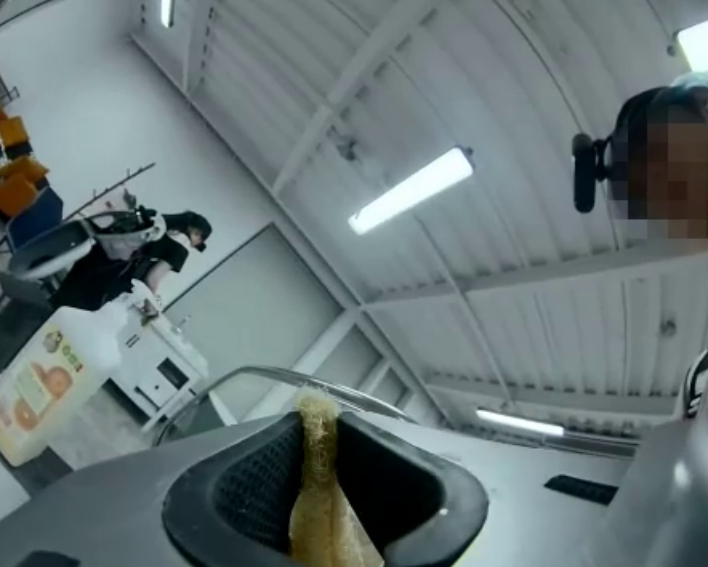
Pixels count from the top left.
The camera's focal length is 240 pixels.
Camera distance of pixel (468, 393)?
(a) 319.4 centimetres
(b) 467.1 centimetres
(a)

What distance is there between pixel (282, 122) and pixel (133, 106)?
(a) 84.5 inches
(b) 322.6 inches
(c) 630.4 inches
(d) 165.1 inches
(a)

